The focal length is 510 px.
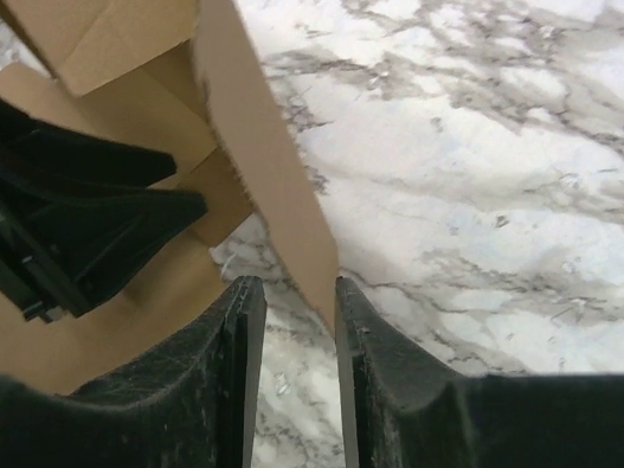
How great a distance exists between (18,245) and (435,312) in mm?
194

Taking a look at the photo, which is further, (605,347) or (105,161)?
(105,161)

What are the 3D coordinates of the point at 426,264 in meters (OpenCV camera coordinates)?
(0.062, 0.016, 0.277)

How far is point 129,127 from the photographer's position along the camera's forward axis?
0.384 metres

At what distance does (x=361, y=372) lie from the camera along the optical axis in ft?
0.269

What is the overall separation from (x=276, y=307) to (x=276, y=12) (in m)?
0.259

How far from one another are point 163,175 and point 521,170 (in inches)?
8.20

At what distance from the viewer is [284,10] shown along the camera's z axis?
418mm

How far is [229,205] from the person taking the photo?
1.006 ft

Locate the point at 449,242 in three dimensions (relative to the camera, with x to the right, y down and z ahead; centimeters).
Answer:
(7.5, 0.4, 27.9)

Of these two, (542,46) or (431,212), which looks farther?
(542,46)

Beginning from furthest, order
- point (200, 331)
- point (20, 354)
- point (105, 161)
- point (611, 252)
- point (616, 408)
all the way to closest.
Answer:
point (20, 354)
point (105, 161)
point (611, 252)
point (200, 331)
point (616, 408)

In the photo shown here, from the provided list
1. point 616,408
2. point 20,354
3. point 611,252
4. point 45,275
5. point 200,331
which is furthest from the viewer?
point 20,354

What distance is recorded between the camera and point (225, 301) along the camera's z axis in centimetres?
12.1

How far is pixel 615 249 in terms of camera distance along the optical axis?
0.835 ft

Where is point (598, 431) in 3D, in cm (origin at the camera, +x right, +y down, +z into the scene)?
(1.7, 1.2, 3.1)

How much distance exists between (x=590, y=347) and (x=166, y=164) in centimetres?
24.4

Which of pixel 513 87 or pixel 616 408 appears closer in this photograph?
pixel 616 408

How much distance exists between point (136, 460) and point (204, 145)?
32.2 centimetres

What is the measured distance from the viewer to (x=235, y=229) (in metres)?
0.319

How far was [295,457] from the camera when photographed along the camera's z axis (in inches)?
9.69

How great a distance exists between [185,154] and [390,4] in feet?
0.637

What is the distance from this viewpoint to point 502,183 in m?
0.289
